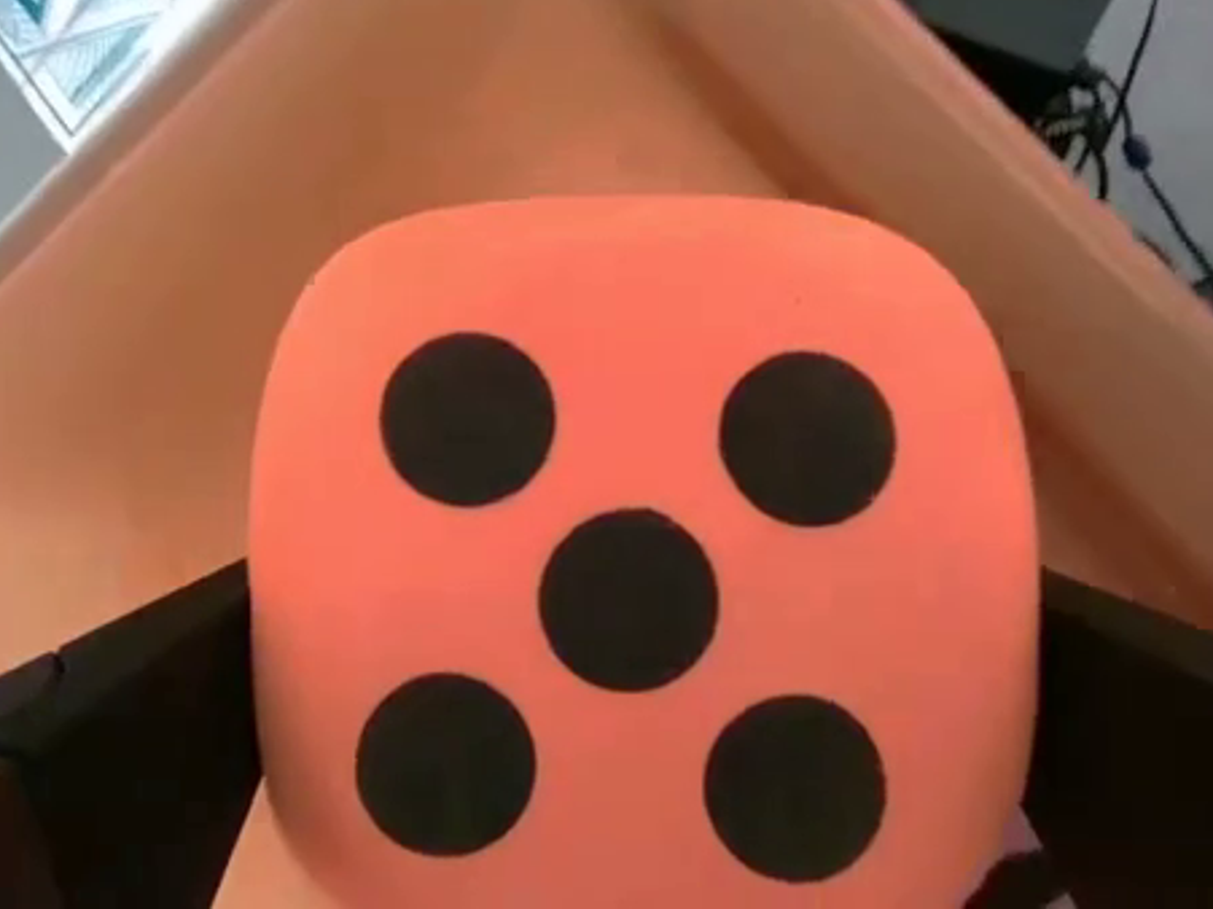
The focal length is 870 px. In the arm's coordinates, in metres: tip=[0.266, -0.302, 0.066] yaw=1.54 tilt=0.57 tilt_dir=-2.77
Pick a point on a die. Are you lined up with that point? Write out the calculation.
Die: pixel (646, 536)
Spot straight below the gripper: (617, 577)
Offset right in the picture ≈ 0.008 m
Offset up in the picture ≈ 0.004 m
Picture right, in the arm's axes = (cos(yaw), sin(yaw)) = (cos(1.54), sin(1.54)) = (0.031, 1.000)
Picture up, in the arm's axes = (-sin(yaw), cos(yaw)) = (-1.000, 0.031)
Move = offset right × picture right + offset up × picture up = 0.008 × (0.031, 1.000) + 0.004 × (-1.000, 0.031) = (-0.004, 0.008) m
New position = tip + move = (0.266, -0.302) + (-0.004, 0.008) = (0.262, -0.294) m
Length of the move = √((-0.004)² + 0.008²) = 0.009 m
Lined up (within 0.02 m)? 0.009 < 0.02, so yes
